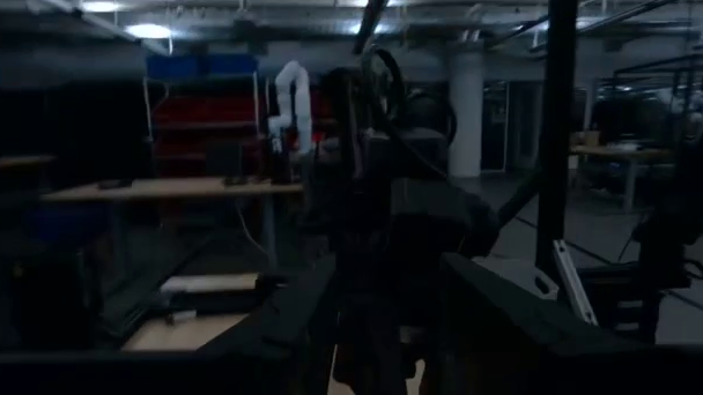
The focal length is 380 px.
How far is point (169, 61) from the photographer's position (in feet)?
12.535

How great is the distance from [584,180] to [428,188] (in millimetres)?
5275

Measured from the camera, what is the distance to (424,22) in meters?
4.866

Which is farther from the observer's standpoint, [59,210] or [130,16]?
[130,16]

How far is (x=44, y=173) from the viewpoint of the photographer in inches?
136.15

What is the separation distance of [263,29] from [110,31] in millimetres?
1585

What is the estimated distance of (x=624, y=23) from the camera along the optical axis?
452.0 centimetres

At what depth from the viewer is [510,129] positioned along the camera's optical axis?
5.122 metres

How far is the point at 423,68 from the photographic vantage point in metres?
4.999

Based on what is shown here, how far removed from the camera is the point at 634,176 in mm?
4221

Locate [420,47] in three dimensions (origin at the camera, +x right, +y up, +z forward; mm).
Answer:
(910, 1983, 4968)

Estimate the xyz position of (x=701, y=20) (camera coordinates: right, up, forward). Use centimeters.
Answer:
(410.6, 208.4, 435.2)

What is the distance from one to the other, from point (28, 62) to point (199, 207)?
2.288 metres

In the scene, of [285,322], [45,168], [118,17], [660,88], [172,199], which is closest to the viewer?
[285,322]

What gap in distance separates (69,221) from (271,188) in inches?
61.18

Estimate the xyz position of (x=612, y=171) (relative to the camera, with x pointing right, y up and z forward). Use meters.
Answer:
(3.109, 0.311, 4.392)

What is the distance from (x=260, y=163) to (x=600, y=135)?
4229 millimetres

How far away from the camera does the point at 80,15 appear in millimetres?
3771

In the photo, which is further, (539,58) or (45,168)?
(539,58)

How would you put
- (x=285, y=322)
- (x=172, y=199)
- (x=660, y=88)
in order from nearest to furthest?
(x=285, y=322), (x=172, y=199), (x=660, y=88)

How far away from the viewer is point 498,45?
499.1 centimetres

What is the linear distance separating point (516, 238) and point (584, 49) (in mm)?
2985
